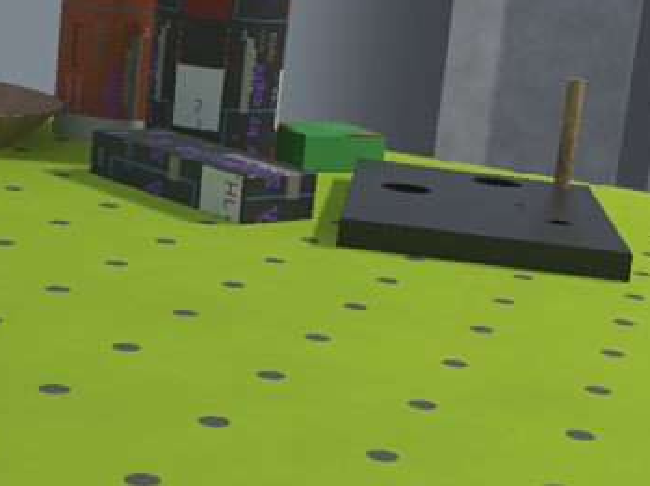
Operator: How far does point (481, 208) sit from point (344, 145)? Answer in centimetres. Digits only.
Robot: 15
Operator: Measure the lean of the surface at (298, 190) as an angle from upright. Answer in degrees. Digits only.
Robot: 0
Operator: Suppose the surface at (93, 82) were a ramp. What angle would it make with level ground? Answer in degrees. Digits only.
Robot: 90
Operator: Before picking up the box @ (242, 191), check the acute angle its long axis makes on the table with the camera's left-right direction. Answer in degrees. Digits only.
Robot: 46
